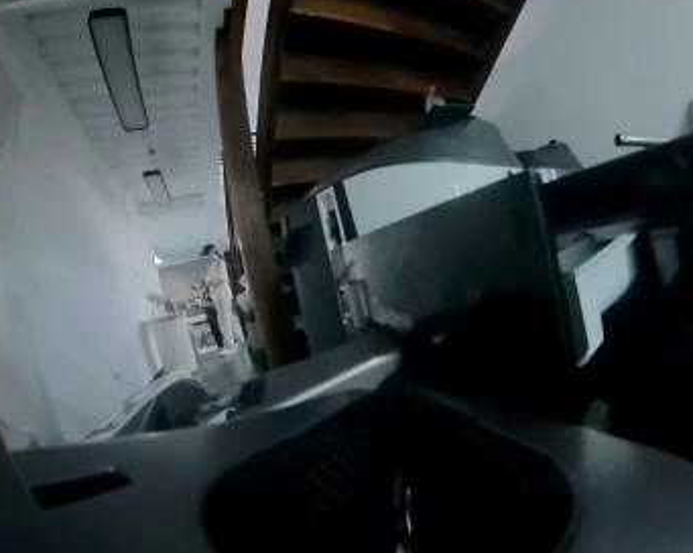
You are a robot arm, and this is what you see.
Guess how far point (385, 114) is from the lens. Use centimeters. A rough figure will do. Just the number.
=> 155
How far does point (340, 11) lie from the point of view of this shot? Use centimeters. A rough figure will do. Just the number.
=> 96
How far is point (324, 289) located from point (385, 114)? Use centimeters. A rough figure will do. Just the number.
=> 122
What's nearer the camera in this picture, point (324, 244) or point (287, 161)?
=> point (324, 244)
please estimate depth for point (324, 289)
Use centimeters. A rough figure will do. Just the number.
=> 80
whats closer to the camera point (271, 277) or point (309, 5)
=> point (309, 5)
